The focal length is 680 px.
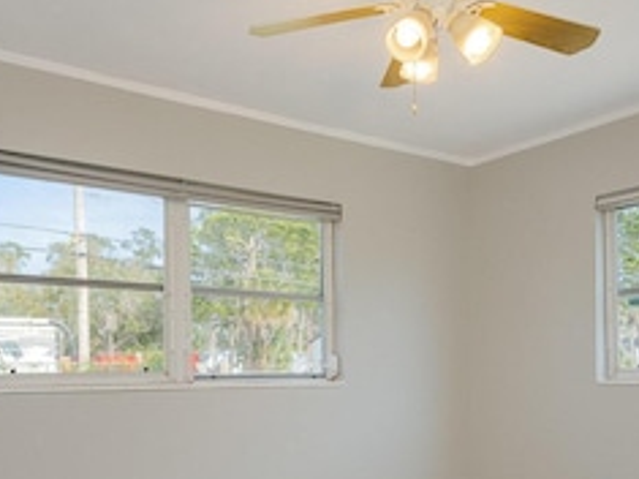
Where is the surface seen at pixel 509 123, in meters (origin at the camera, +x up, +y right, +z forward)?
(0.58, 1.03, 4.04)

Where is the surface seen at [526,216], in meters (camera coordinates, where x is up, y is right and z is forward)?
(0.09, 1.22, 4.31)

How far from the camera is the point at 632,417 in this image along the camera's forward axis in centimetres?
360

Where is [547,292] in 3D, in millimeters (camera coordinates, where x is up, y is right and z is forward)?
(-356, 1312, 4097)

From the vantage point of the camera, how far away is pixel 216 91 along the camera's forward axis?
3.46m

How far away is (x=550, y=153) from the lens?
4243mm

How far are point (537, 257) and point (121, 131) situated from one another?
2.49m

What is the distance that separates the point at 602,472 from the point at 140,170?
2912 millimetres

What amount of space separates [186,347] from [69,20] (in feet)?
4.92

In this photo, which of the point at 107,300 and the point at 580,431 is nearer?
the point at 107,300

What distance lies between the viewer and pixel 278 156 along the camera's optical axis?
12.4 feet

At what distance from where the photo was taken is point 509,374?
421 centimetres

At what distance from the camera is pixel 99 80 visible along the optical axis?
3231mm

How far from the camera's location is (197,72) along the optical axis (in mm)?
3246

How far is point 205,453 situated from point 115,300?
871mm

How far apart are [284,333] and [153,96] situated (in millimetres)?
1393

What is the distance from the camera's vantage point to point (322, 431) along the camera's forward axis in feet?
12.0

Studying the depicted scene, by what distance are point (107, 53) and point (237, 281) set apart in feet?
4.14

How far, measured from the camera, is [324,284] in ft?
12.9
